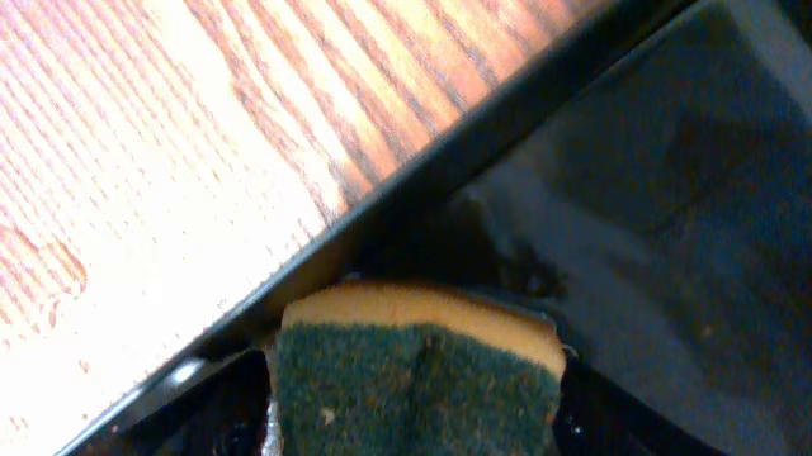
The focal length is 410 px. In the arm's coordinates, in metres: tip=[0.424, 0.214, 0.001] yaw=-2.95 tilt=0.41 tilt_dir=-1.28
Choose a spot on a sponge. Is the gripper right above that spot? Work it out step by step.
Sponge: pixel (419, 373)
Going straight down, the gripper lands at: (405, 374)
Offset right in the image ≈ 0.004 m
Offset up in the image ≈ 0.008 m
Image right, in the arm's axes = (cos(yaw), sin(yaw)) = (cos(-2.95), sin(-2.95)) = (-0.982, -0.190)
Image up, in the arm's axes = (-sin(yaw), cos(yaw)) = (0.190, -0.982)
Move = offset right * image right + offset up * image up = 0.004 * (-0.982, -0.190) + 0.008 * (0.190, -0.982) = (-0.002, -0.009) m
New position = tip + move = (0.424, 0.214) + (-0.002, -0.009) = (0.422, 0.205) m
Length of the move = sqrt((-0.002)^2 + (-0.009)^2) = 0.009 m
Lined up (within 0.02 m)? 0.009 < 0.02, so yes
